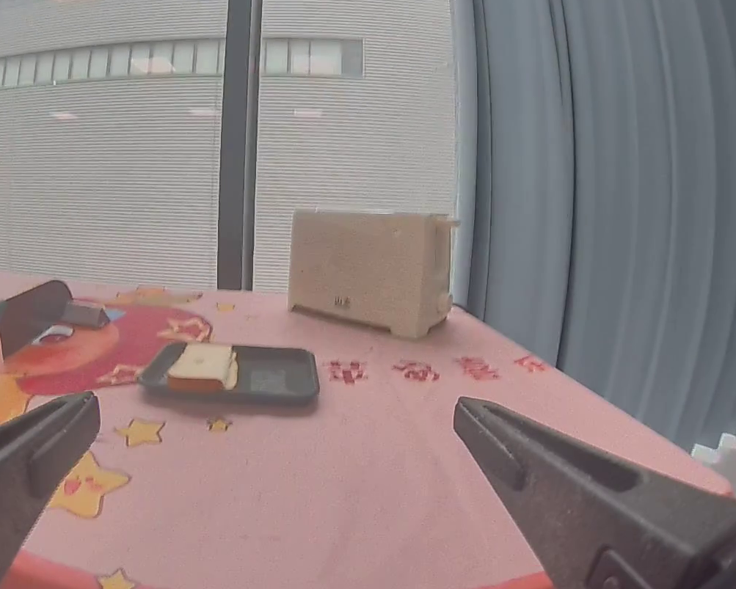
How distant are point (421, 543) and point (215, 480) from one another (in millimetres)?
120

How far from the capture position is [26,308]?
0.30m

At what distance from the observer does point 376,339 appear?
47.1 centimetres

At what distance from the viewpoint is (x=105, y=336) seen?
37.1 centimetres

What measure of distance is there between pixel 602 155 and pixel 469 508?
96.0 centimetres

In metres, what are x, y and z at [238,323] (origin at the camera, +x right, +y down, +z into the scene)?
(-0.167, 0.041, 0.483)

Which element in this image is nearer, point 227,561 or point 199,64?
point 227,561

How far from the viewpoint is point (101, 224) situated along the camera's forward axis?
991 millimetres

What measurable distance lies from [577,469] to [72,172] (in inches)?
53.17

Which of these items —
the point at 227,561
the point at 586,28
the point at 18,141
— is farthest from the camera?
the point at 18,141

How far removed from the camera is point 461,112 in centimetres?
83.6

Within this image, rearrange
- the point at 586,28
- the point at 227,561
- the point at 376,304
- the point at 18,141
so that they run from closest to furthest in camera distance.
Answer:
the point at 227,561, the point at 376,304, the point at 586,28, the point at 18,141

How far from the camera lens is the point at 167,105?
0.93 m

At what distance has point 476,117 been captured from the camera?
2.696 feet

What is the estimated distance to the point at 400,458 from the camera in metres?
0.26

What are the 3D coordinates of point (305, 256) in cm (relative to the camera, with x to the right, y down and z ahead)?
(-9.3, -5.6, 57.2)

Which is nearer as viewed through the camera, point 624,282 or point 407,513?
point 407,513

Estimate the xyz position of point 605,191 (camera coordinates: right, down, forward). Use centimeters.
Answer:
(61.7, -23.1, 90.4)

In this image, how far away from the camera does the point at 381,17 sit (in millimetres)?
953

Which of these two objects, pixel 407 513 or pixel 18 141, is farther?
pixel 18 141

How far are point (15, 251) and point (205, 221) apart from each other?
2.388 feet

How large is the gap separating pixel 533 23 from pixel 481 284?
2.035 feet

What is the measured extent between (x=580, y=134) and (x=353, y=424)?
0.88 m
